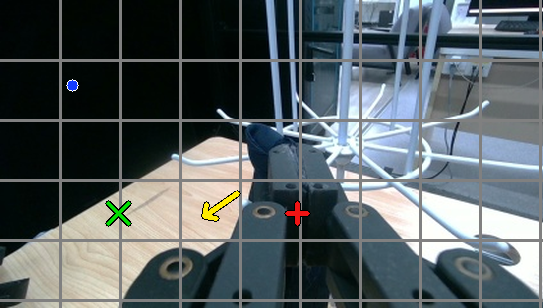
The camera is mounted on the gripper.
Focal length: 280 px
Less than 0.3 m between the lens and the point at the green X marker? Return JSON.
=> {"value": false}
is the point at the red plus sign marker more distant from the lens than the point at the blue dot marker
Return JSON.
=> {"value": false}
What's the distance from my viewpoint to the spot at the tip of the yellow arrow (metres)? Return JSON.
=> {"value_m": 0.424}
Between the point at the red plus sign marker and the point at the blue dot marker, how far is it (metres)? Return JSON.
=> {"value_m": 1.100}
